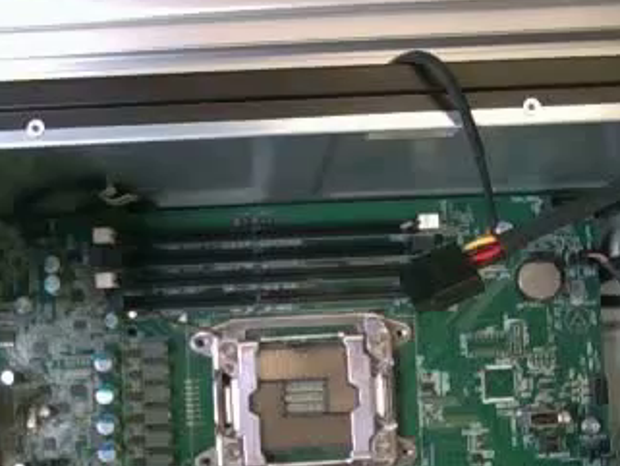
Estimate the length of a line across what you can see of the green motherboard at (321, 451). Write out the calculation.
Actual size ~ 27.9 cm
Endpoints: (8, 464), (606, 440)
Size in pixels = sqrt((606 - 8)**2 + (464 - 440)**2) = 598 px
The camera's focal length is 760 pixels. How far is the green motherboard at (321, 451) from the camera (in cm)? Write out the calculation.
Depth = focal length * actual size / size in pixels = 760 * 27.9 / 598 = 35.5 cm
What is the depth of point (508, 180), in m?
0.325
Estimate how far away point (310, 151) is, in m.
0.279
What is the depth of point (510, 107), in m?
0.213
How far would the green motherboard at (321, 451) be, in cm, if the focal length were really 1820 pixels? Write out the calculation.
Depth = focal length * actual size / size in pixels = 1820 * 27.9 / 598 = 84.9 cm
